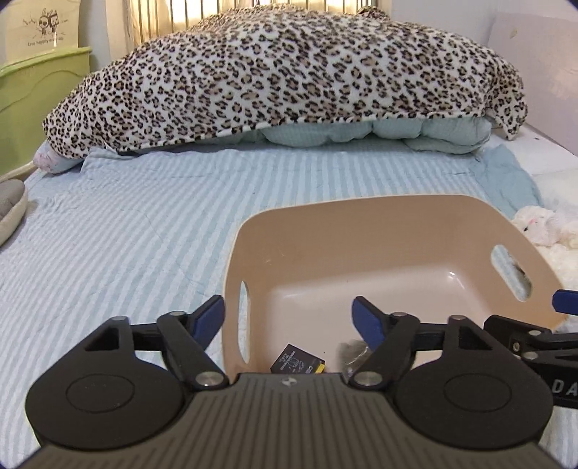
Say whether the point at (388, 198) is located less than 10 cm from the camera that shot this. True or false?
false

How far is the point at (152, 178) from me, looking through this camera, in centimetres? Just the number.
56.8

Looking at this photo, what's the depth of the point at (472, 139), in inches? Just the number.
24.0

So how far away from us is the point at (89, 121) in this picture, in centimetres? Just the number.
57.9

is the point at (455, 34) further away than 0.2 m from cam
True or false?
true

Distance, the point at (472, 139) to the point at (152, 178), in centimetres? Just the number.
86.0

